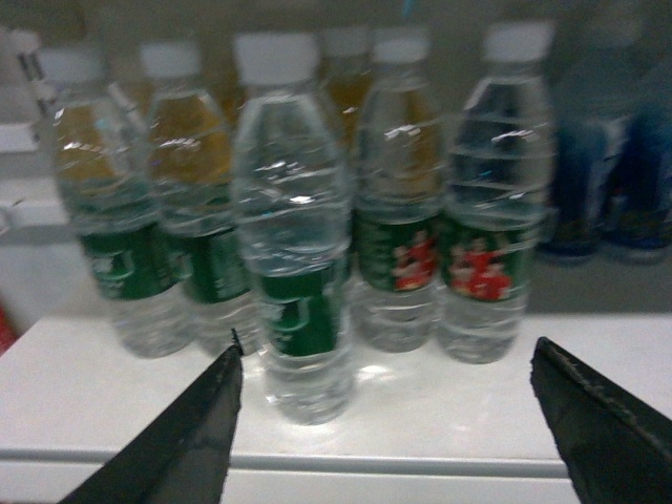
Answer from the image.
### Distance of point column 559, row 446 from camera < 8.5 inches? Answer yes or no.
Yes

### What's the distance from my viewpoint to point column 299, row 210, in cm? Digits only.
20.3

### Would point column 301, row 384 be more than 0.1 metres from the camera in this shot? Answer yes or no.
Yes

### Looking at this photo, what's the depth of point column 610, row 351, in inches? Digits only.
12.6

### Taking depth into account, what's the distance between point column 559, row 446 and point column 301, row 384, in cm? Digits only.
19.1

